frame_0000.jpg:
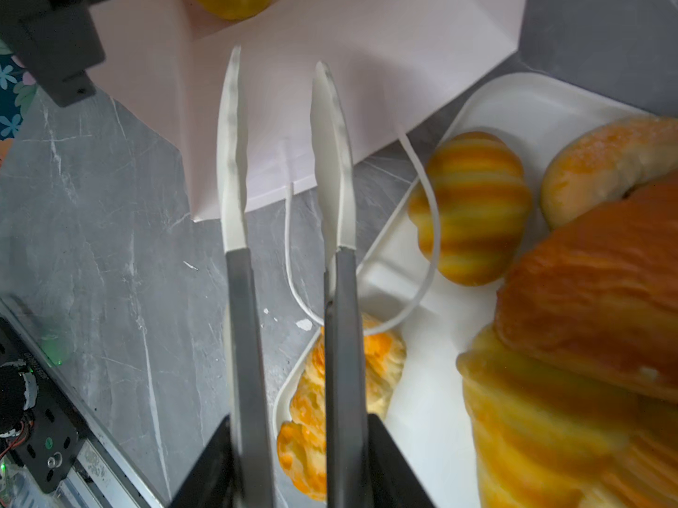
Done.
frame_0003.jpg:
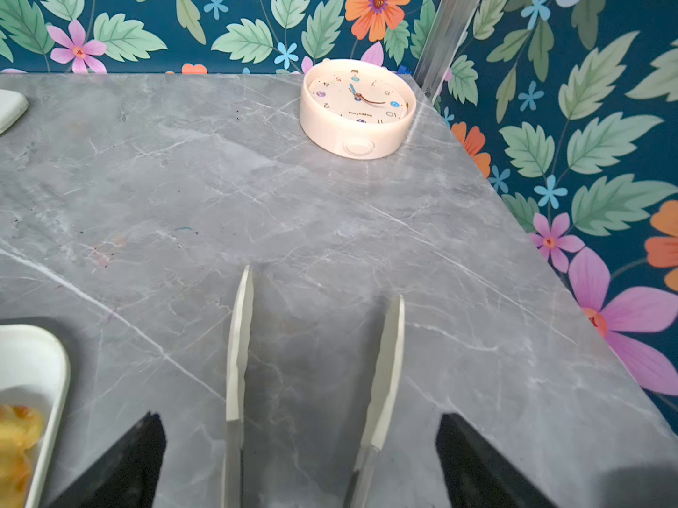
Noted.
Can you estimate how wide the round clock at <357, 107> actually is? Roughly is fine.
I'd put it at 12 centimeters.
